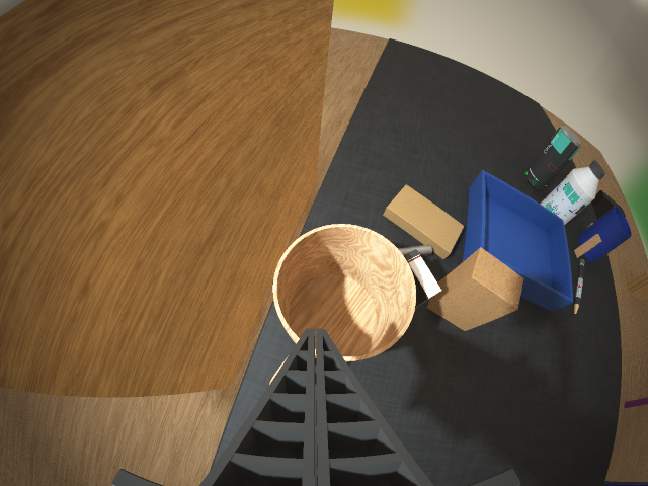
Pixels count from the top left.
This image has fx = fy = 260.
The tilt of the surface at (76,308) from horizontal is 90°.
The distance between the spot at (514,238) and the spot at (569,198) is 0.137 metres.
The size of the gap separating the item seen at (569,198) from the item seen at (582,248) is 0.050 metres.
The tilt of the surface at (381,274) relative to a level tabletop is 87°.
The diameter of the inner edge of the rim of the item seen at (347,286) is 0.092 metres.
